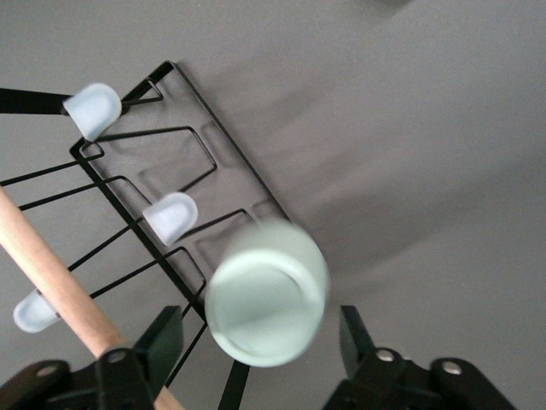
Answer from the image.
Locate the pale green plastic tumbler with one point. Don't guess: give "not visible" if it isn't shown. <267, 294>
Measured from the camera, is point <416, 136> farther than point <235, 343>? yes
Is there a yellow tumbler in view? no
